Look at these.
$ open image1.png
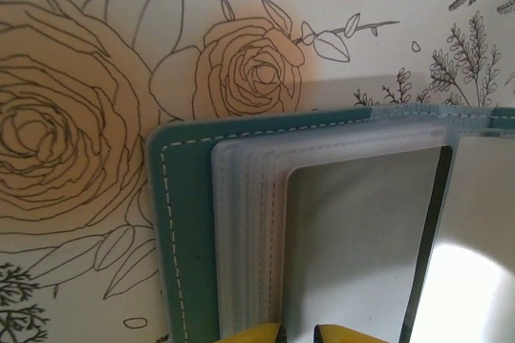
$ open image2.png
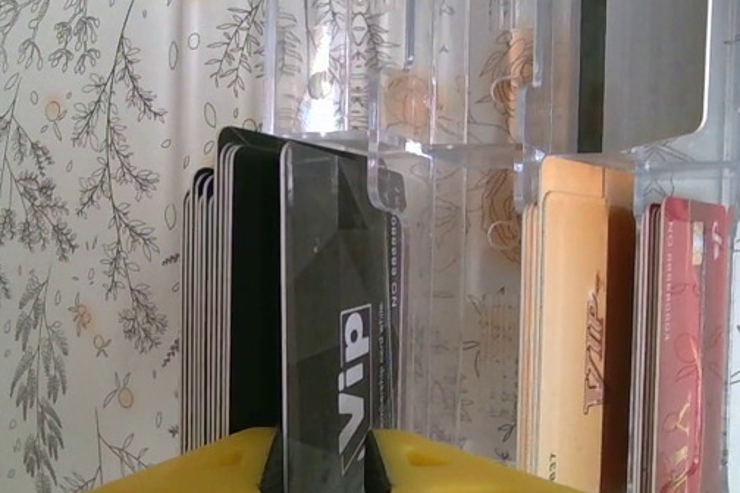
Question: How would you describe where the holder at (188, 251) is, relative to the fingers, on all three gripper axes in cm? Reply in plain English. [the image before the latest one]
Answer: Relative to the jaws and in their own frame, the holder at (188, 251) is 2.5 cm to the left, 2.7 cm up and 0.0 cm back.

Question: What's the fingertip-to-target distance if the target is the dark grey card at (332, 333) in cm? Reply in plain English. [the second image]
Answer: The gap from the gripper tips to the dark grey card at (332, 333) is around 2.0 cm.

